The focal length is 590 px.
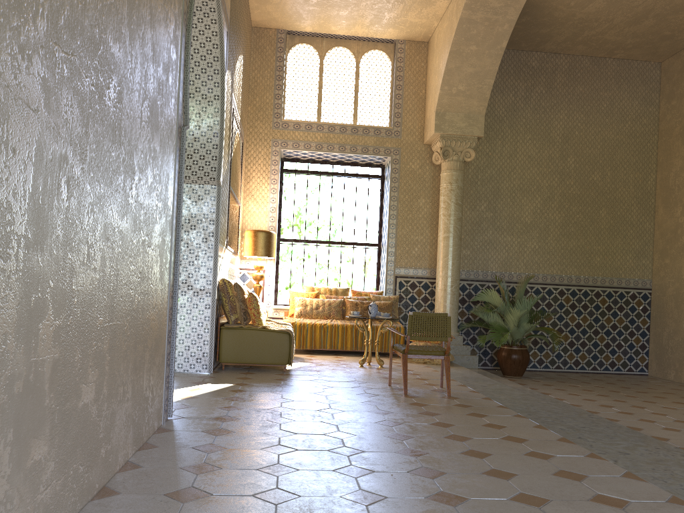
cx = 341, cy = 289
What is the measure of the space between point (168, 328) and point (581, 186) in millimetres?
12830

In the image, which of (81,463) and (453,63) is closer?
(81,463)

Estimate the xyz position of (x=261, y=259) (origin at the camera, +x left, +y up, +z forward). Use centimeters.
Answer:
(201, 75, 1477)

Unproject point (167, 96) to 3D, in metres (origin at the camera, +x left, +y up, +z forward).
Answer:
(1.63, 1.80, 5.51)

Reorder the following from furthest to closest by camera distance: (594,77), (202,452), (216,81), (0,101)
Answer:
1. (594,77)
2. (216,81)
3. (202,452)
4. (0,101)

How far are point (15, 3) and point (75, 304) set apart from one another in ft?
5.14

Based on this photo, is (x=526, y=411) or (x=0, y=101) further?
(x=526, y=411)

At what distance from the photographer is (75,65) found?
3195 mm

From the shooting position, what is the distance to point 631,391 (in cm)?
1263

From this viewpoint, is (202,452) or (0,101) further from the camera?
(202,452)

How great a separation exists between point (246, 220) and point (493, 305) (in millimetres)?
6454

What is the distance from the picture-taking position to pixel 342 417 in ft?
22.2

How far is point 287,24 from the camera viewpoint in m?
14.5

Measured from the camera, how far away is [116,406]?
4.31 meters

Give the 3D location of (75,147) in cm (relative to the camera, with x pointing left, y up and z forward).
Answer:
(147, 78, 326)

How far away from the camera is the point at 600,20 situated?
44.6 ft

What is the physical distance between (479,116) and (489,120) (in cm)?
132

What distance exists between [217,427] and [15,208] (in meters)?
3.82

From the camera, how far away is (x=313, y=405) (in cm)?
738

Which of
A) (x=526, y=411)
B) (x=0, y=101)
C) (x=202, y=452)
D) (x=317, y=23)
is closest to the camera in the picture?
(x=0, y=101)

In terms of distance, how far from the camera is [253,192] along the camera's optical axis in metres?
14.8

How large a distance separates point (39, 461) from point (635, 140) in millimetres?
16480

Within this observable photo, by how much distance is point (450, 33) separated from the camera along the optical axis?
13.0m
